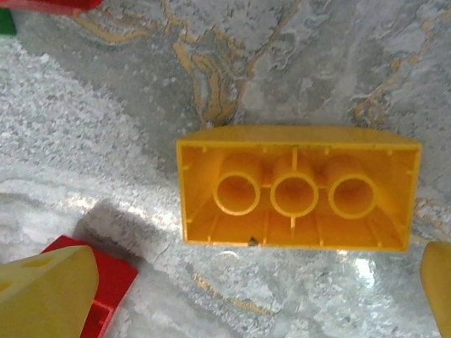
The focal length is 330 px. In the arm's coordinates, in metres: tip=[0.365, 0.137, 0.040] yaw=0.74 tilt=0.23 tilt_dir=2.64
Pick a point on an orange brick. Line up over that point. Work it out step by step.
Orange brick: pixel (297, 199)
Where the gripper would land: (260, 256)
Offset right in the picture ≈ 0.011 m
Offset up in the picture ≈ 0.015 m
Picture right, in the arm's axes = (cos(yaw), sin(yaw)) = (cos(0.74), sin(0.74)) = (0.738, 0.674)
Picture up, in the arm's axes = (-sin(yaw), cos(yaw)) = (-0.674, 0.738)
Move = offset right × picture right + offset up × picture up = 0.011 × (0.738, 0.674) + 0.015 × (-0.674, 0.738) = (-0.002, 0.018) m
Goal = tip + move = (0.365, 0.137) + (-0.002, 0.018) = (0.363, 0.155) m
Length of the move = √((-0.002)² + 0.018²) = 0.018 m
Lined up before moving (within 0.02 m)? 0.018 < 0.02, so yes
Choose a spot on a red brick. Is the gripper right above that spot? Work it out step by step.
Red brick: pixel (111, 287)
Where the gripper would land: (260, 256)
Offset right in the picture ≈ -0.052 m
Offset up in the picture ≈ -0.019 m
Picture right, in the arm's axes = (cos(yaw), sin(yaw)) = (cos(0.74), sin(0.74)) = (0.738, 0.674)
Picture up, in the arm's axes = (-sin(yaw), cos(yaw)) = (-0.674, 0.738)
Move = offset right × picture right + offset up × picture up = -0.052 × (0.738, 0.674) + (-0.019) × (-0.674, 0.738) = (-0.026, -0.049) m
Goal = tip + move = (0.365, 0.137) + (-0.026, -0.049) = (0.339, 0.088) m
Length of the move = √((-0.026)² + (-0.049)²) = 0.055 m
Lined up (within 0.02 m)? 0.055 ≥ 0.02, so no
